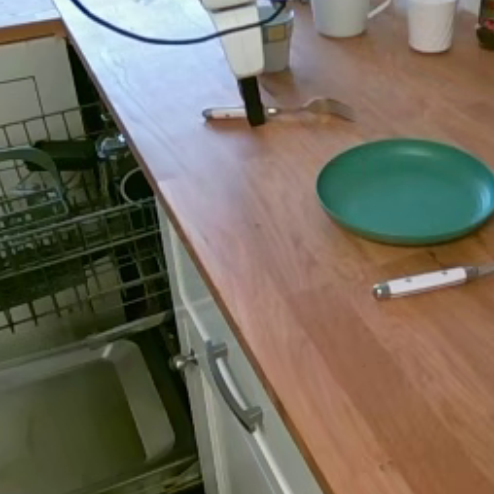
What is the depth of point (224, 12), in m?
0.815
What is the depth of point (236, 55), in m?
0.827
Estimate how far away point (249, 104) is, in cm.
91.9
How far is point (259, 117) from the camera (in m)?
0.937
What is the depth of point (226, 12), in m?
0.815
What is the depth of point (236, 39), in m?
0.819
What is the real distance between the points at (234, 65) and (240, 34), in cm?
3.5
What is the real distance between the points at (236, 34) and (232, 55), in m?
0.024
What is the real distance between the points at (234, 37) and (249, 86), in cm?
9.4
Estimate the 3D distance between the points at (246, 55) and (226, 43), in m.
0.025
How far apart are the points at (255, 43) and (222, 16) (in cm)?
4.5
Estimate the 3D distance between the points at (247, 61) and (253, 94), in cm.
8.3
